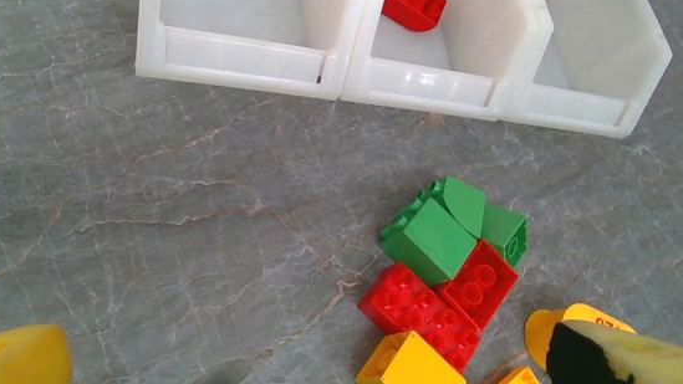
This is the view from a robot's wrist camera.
Which vertical rule-of-thirds line is the glossy red brick @ (485, 277) farther from: left or right? Return JSON.

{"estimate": "left"}

If you index the photo as a matrix with rows counted from the top, does the red plastic brick @ (411, 4) sit in a later row than the glossy red brick @ (485, 277)? Return JSON.

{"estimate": "no"}

Which is nearer to bumping into the bottom border of the picture: the red plastic brick @ (411, 4) or the glossy red brick @ (485, 277)? Return JSON.

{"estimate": "the glossy red brick"}

